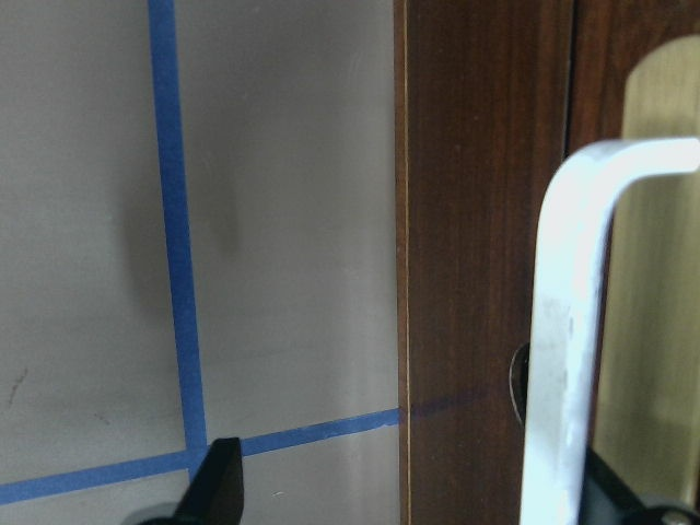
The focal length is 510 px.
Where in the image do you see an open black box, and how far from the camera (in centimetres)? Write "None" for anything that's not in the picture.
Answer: None
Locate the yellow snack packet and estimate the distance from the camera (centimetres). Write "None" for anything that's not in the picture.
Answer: None
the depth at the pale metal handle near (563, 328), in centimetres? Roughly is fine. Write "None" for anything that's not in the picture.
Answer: 11cm
